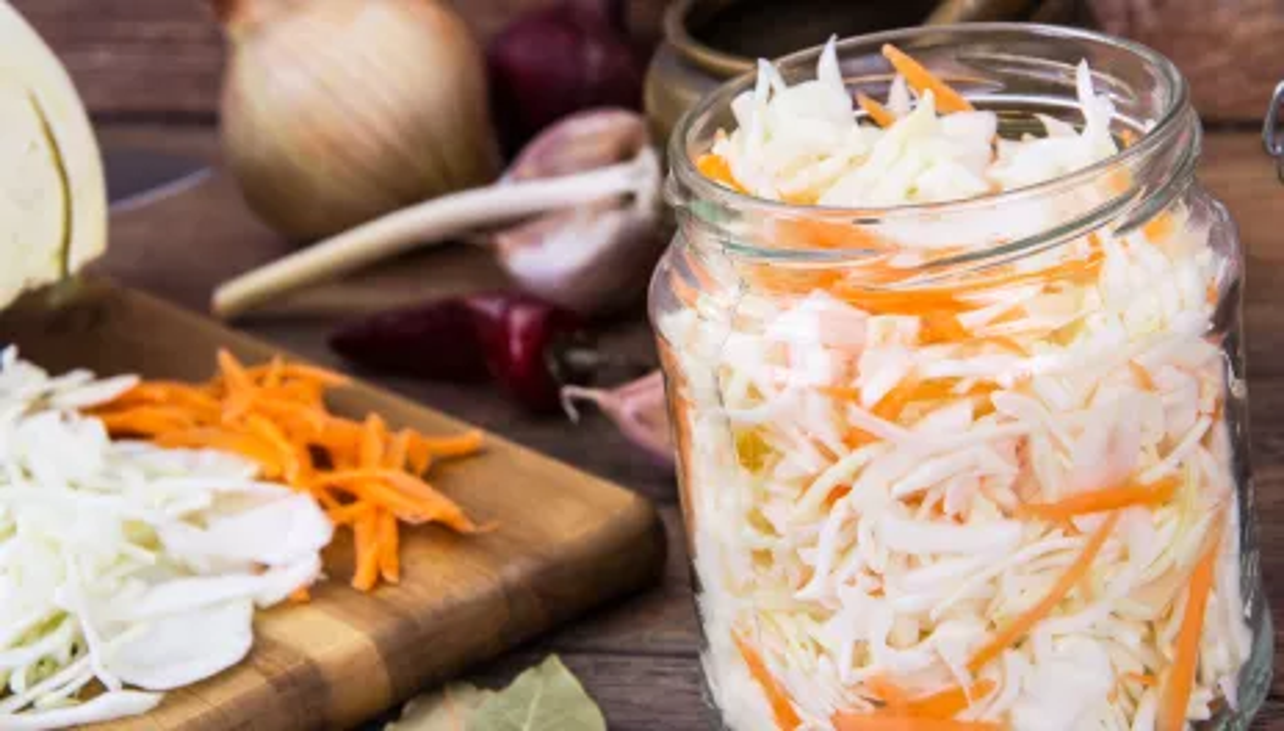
How far do you reckon the point at (x=457, y=272) is from the pile of shredded carrot at (x=305, y=449)?
Options: 5.4 in | 11.1 in | 7.7 in
5.4 in

Distance from camera to the point at (x=457, y=272) minus distance to the glass jar rim at (x=950, y=206): what is it?
Options: 4.9 in | 21.2 in | 2.4 in | 10.2 in
10.2 in

Quick one: depth of the pile of shredded carrot at (x=305, y=449)?
Options: 22.9 in | 43.1 in | 6.5 in | 12.2 in
22.9 in

How far back from the lens is the point at (x=612, y=209)?
Options: 41.8 in | 26.1 in
26.1 in

What depth does the camera see the point at (x=9, y=278) at?
Options: 24.4 in | 102.3 in | 50.0 in | 209.4 in
24.4 in

